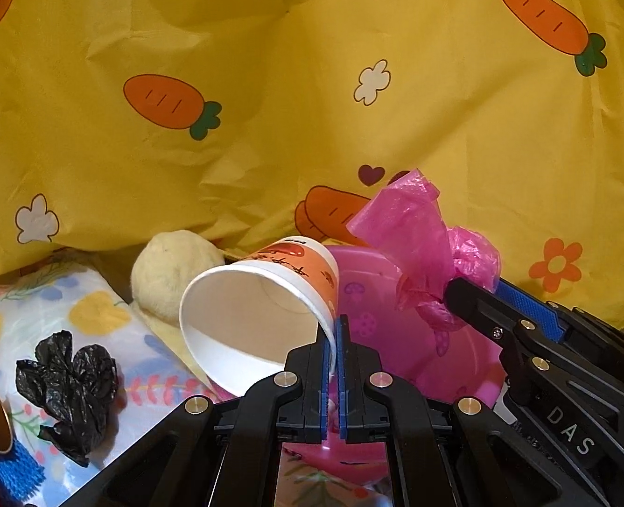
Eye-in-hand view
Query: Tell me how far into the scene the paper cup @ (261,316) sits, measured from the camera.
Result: about 15.3 cm
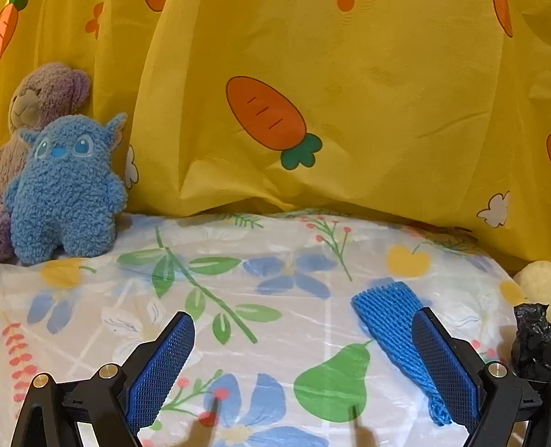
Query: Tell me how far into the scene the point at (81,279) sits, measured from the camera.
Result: about 25.3 cm
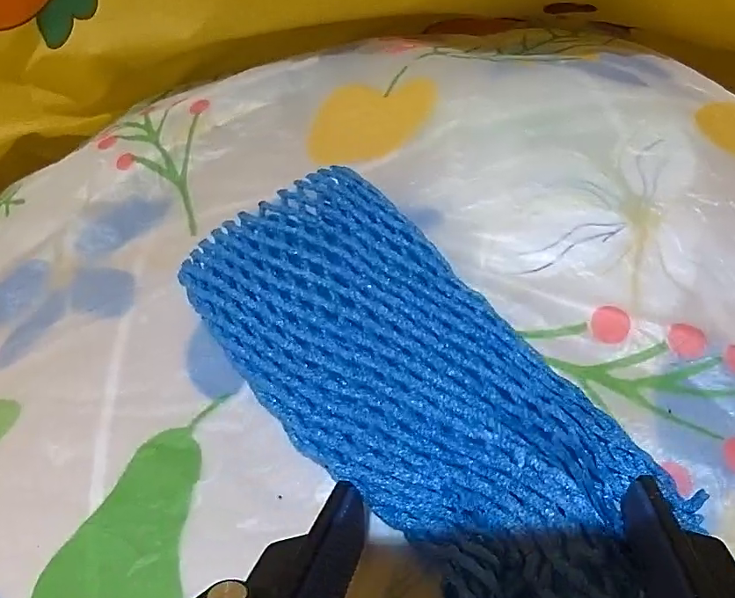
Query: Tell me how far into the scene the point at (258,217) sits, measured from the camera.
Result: about 18.5 cm
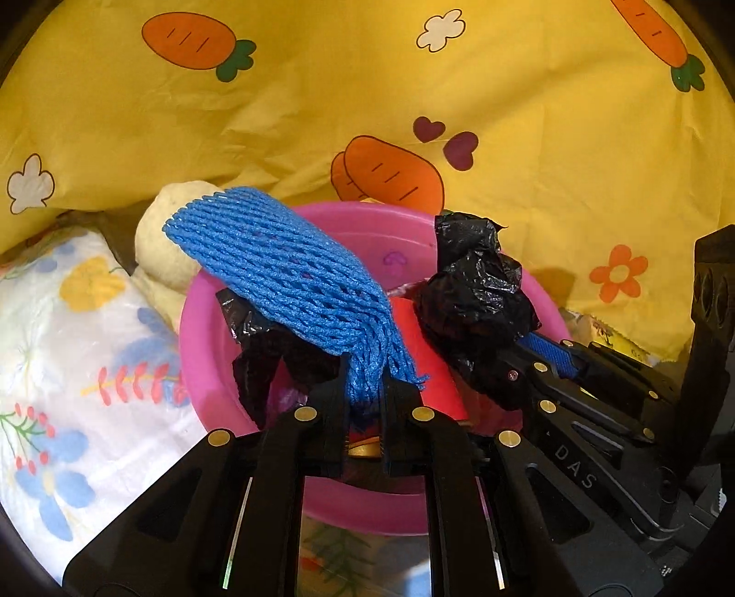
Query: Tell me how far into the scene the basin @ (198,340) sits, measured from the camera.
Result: about 10.6 cm
